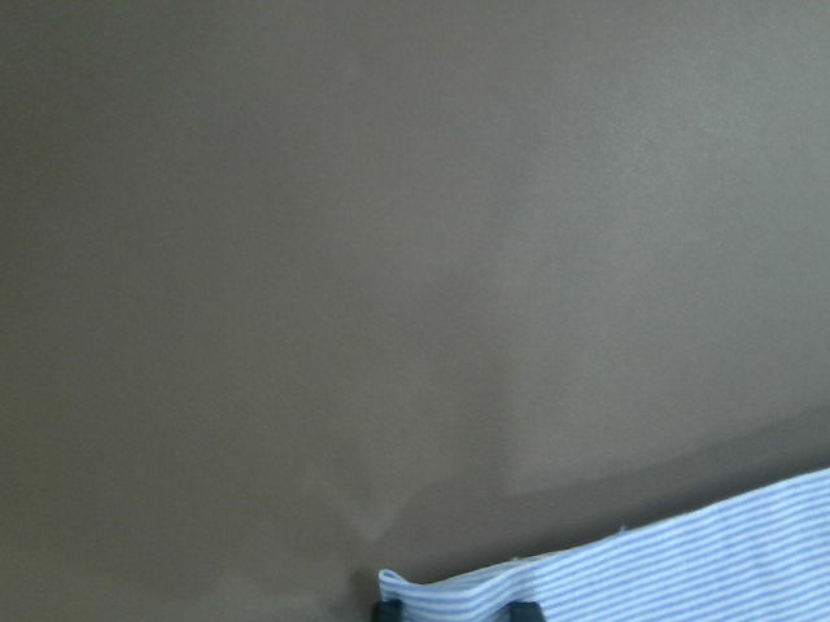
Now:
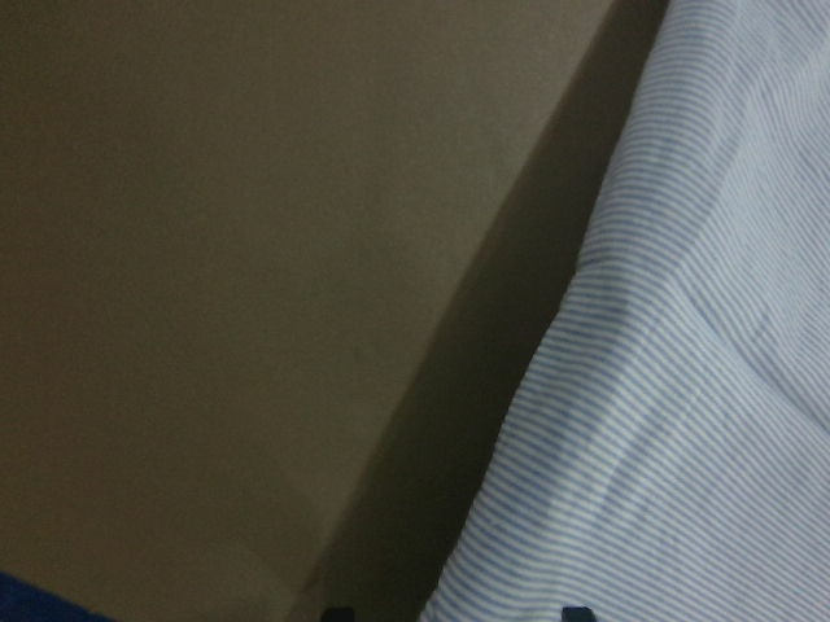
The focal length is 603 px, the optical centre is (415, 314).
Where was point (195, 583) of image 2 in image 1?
out of view
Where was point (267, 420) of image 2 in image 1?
out of view
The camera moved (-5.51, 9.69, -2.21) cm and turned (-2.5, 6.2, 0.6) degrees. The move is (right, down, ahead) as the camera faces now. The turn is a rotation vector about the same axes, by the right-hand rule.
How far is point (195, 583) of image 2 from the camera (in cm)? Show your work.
Match in image 1: out of view, so can't triangulate
Estimated depth ≈ 15.3 cm
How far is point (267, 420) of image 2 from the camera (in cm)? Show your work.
Match in image 1: out of view, so can't triangulate
Estimated depth ≈ 15.6 cm
